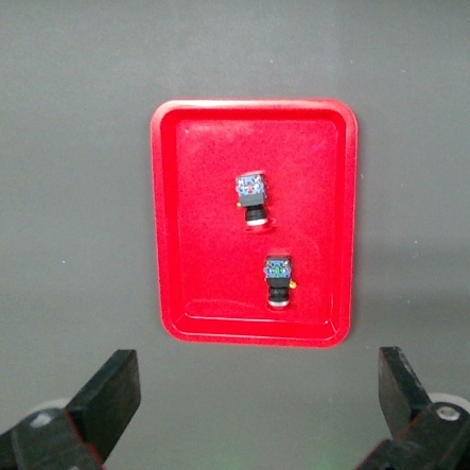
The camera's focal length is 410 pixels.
Measured from the fingertips in the gripper frame, the red tray near [172, 227] lies 6 inches left, 1 inch up and 16 inches forward.
